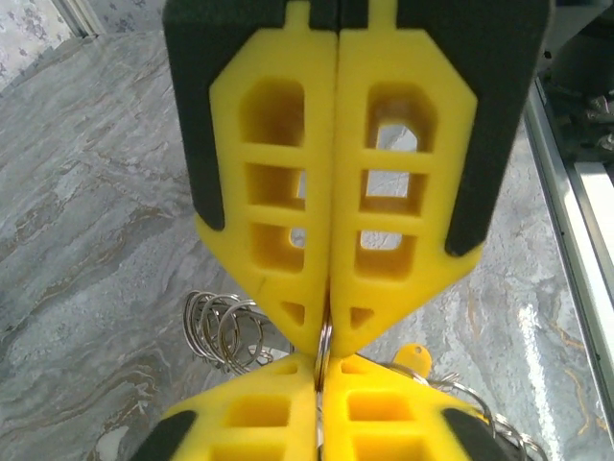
Q1. distance from camera to the spot at (103, 27)? Measure in inches.
A1. 28.8 inches

Q2. Is the camera closer to the spot at (350, 408) than to the spot at (176, 128)? Write 1 for yes and 0 for no.
A2. 1

Q3. More than 1 inch between the camera and the spot at (232, 443)? Write 1 for yes and 0 for no.
A3. 1

Q4. From this vantage point, how far off is the spot at (228, 247)? Measure in inches.
A4. 2.8 inches

